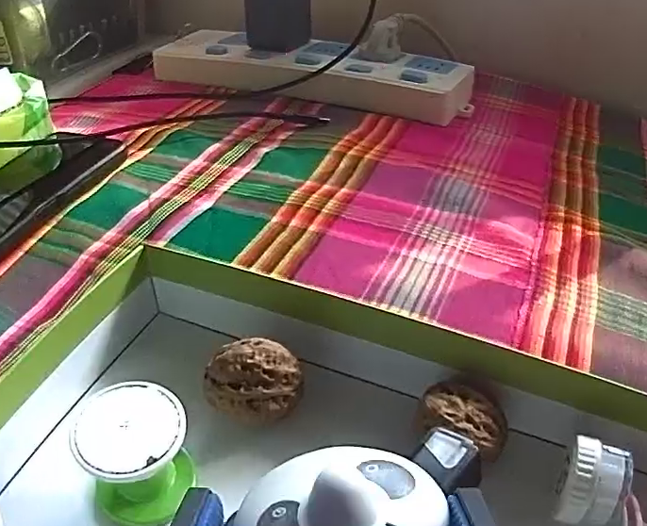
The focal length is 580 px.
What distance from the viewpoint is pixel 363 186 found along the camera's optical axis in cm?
31.4

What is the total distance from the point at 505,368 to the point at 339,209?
0.470ft

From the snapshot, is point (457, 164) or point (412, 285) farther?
point (457, 164)

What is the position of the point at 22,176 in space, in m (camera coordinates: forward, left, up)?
(0.320, 0.183, 0.059)

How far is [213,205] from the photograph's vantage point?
0.299m

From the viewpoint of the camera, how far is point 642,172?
353 millimetres

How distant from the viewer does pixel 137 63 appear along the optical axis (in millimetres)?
520

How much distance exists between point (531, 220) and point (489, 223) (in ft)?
0.092

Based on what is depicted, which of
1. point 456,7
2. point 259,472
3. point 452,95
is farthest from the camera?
point 456,7

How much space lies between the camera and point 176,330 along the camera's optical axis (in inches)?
8.78

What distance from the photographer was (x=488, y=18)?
45.9 cm

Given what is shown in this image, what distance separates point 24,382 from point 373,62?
0.337 meters

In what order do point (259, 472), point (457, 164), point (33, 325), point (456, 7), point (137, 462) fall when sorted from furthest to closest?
point (456, 7) > point (457, 164) > point (33, 325) > point (259, 472) > point (137, 462)

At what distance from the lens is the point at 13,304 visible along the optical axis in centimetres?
24.3

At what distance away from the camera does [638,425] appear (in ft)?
0.518

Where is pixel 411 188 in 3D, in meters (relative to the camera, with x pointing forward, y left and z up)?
(0.310, -0.047, 0.041)

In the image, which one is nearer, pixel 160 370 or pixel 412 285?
pixel 160 370

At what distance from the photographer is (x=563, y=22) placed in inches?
16.98

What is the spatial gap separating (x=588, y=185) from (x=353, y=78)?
0.566 ft

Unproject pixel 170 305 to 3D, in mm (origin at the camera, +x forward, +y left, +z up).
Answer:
(226, 61, -16)

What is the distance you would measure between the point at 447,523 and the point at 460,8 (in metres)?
0.464

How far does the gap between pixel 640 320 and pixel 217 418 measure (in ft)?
0.612

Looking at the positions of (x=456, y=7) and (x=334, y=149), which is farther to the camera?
(x=456, y=7)
